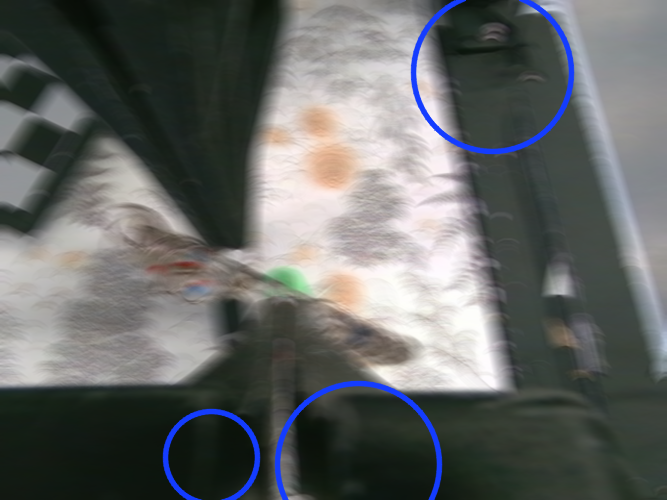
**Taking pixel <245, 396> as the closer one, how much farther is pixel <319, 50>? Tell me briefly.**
Around 0.332 meters deeper.

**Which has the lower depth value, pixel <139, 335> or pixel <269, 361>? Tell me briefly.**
Pixel <269, 361> is the nearer one.

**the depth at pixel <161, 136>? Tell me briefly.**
0.110 meters, roughly.

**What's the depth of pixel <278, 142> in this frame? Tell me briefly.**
Maybe 0.376 meters.

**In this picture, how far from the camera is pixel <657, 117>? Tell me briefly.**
0.423 meters or so.

